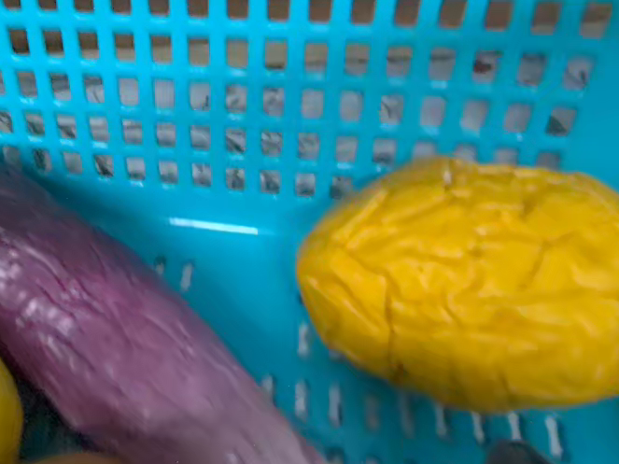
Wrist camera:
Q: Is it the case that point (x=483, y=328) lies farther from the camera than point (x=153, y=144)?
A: No.
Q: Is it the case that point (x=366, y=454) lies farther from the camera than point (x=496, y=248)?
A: Yes.
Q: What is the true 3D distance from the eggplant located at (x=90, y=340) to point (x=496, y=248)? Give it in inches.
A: 3.6
